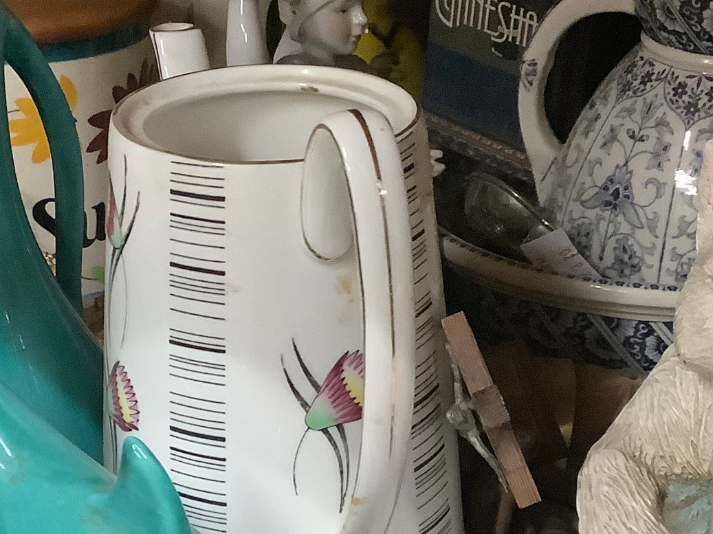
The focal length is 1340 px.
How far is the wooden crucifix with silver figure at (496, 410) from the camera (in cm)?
52.1
